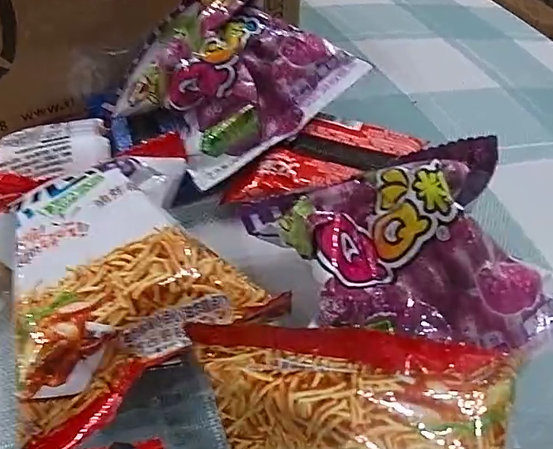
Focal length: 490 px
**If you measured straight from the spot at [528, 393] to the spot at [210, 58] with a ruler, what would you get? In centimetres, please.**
I get 17.6 cm.

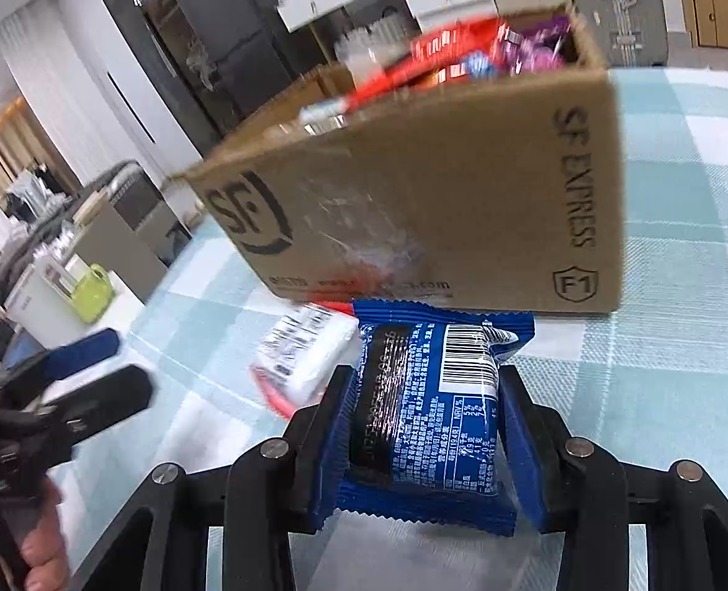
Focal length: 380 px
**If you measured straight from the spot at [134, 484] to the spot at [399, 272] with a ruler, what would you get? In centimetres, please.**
I get 23.0 cm.

